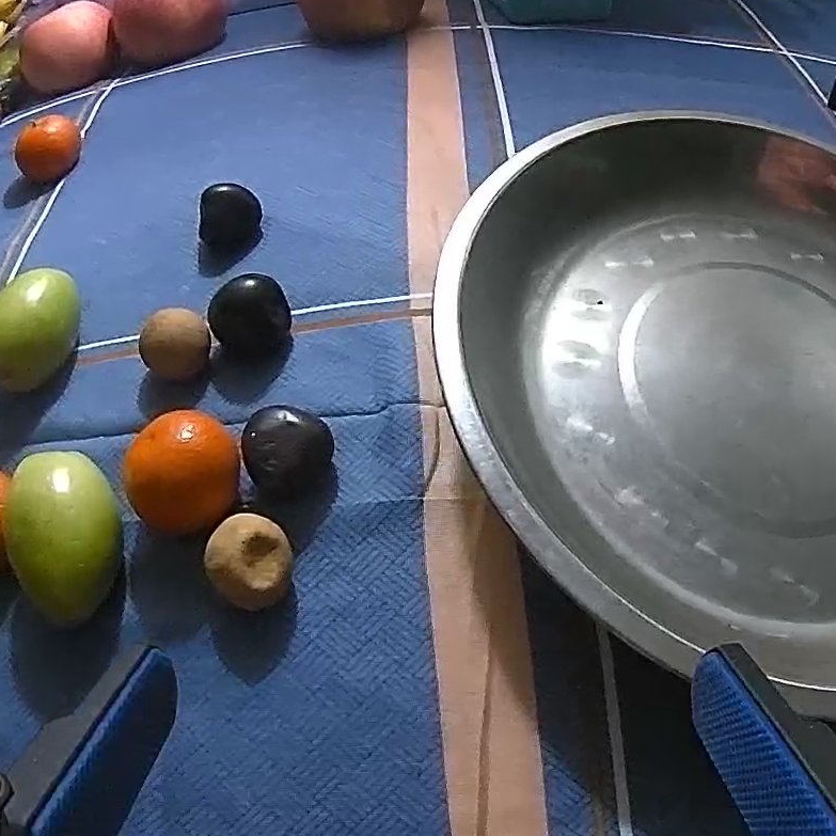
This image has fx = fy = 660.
Planning a pinch grasp on the small brown dimpled fruit seen at (x=246, y=560): how wide is it? (Unit: metres) My estimate is 0.024 m.
How far from the camera would you say the small brown dimpled fruit seen at (x=246, y=560) is? (Unit: metres) 0.168 m or so.
